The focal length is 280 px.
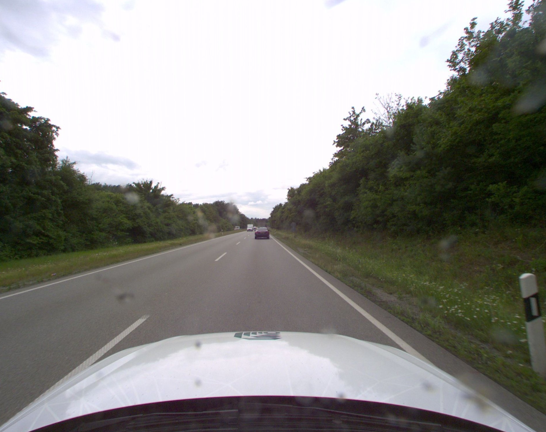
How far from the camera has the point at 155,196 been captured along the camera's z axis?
175 feet

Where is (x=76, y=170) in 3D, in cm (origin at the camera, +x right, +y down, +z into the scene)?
(-2033, -461, 2775)

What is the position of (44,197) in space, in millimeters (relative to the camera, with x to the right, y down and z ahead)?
(-17925, -1436, 20812)

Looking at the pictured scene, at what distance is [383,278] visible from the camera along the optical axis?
793 centimetres

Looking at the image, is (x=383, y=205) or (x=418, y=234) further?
(x=383, y=205)

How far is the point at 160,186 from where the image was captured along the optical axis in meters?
55.3

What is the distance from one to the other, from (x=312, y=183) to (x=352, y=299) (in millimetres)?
27299

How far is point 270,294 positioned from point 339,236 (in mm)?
20808

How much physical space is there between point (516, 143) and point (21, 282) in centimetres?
1567

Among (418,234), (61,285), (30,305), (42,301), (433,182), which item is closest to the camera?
(30,305)

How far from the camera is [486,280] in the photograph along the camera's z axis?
7.33 metres

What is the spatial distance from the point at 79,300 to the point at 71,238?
2338cm

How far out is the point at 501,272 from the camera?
761 centimetres

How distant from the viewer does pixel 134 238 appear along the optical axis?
36260mm

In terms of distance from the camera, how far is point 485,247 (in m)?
9.40

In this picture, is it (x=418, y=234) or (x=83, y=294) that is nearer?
(x=83, y=294)

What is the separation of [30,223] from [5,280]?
14.6 m

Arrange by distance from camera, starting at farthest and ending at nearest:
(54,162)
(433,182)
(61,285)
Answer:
(54,162)
(433,182)
(61,285)

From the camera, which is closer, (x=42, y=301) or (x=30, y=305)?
(x=30, y=305)

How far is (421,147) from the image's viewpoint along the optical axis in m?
12.1

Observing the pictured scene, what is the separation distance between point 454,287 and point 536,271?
9.56ft

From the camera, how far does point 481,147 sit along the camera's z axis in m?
11.0

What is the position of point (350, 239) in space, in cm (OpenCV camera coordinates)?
(572, 181, 2171)
